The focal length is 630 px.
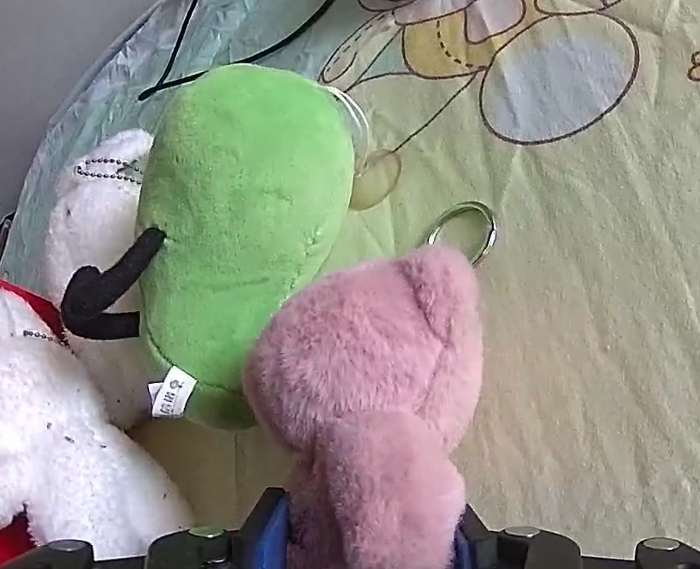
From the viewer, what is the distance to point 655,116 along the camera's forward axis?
0.594ft

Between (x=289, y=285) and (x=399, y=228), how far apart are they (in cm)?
4.8

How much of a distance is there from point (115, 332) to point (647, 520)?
0.632 feet

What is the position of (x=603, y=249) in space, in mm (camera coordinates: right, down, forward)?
(74, -11, 176)

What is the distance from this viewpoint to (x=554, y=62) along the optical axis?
21.9 cm

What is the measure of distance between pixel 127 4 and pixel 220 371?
53.6 cm

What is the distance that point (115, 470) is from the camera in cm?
23.2

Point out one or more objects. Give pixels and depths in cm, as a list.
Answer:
- green plush (243, 237): 20.8 cm
- white plush (38, 441): 22.9 cm

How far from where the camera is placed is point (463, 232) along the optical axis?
0.706 ft

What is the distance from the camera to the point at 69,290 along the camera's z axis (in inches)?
9.01

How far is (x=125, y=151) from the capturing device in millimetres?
314

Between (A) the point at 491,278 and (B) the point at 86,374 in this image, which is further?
(B) the point at 86,374

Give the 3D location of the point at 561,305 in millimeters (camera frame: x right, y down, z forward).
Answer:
(61, 5, 178)

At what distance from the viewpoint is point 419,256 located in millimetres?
149

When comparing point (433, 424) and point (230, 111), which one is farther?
point (230, 111)

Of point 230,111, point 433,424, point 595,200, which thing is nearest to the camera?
point 433,424

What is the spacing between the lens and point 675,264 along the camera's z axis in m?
0.159

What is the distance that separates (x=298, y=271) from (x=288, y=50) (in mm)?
196
